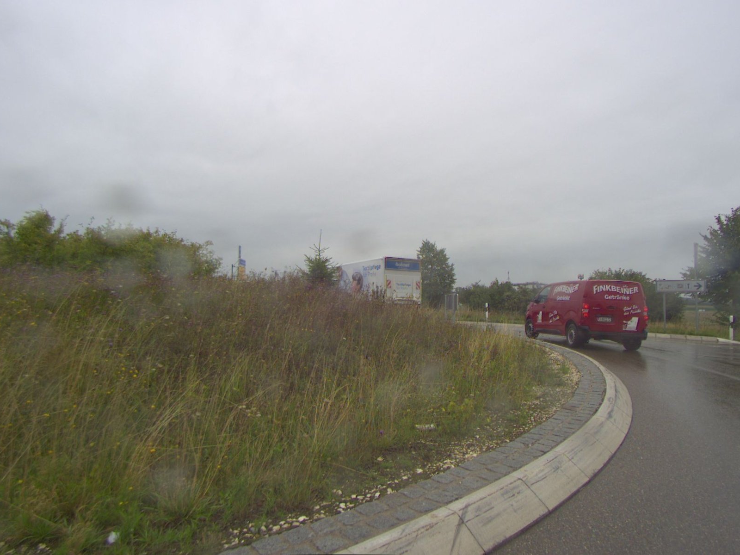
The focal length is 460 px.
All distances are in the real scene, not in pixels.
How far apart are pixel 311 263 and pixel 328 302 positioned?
3.74 m

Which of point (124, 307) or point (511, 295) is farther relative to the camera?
point (511, 295)

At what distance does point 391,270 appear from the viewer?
25014 millimetres

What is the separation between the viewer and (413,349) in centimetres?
834

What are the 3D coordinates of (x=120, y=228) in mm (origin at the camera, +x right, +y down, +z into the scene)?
(-6040, -1131, 10710)

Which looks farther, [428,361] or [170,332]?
[428,361]

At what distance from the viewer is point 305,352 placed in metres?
6.59

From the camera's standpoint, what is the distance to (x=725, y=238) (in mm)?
24707

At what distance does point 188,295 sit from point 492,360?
4943 mm

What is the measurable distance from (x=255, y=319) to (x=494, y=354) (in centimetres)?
421

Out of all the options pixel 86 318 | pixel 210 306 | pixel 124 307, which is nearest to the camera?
pixel 86 318

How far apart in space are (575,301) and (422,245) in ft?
85.8

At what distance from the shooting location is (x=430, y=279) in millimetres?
37943

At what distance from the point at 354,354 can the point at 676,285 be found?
19.2 metres

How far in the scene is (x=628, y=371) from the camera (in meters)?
8.83

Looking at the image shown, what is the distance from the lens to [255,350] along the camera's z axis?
583 centimetres

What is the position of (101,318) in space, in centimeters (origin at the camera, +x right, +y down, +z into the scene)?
(-362, 53, 596)

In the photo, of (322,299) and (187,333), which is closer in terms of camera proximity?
(187,333)

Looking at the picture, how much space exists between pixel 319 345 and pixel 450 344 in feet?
12.3

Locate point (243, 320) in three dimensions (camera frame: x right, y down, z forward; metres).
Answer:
(-1.79, 0.58, 6.36)

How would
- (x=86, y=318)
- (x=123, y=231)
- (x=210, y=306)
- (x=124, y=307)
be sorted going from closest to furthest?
(x=86, y=318)
(x=124, y=307)
(x=210, y=306)
(x=123, y=231)

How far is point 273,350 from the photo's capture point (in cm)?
624

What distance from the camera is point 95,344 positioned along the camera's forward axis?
4766 millimetres
